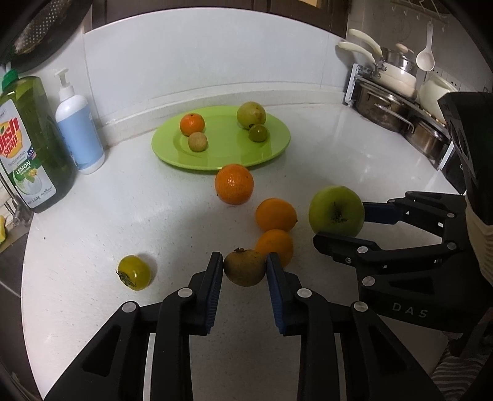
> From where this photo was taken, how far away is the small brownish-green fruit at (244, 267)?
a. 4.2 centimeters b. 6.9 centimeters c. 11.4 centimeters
c
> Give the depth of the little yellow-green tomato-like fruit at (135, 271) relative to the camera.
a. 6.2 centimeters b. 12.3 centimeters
b
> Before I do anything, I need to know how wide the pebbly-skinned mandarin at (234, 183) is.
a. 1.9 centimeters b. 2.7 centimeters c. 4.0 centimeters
c
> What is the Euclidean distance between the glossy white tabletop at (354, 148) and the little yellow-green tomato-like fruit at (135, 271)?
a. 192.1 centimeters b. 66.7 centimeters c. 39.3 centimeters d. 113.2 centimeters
c
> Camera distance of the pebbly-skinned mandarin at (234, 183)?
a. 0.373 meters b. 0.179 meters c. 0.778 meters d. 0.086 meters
b
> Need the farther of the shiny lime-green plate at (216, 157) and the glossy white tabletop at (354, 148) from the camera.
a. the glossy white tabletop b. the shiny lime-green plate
a
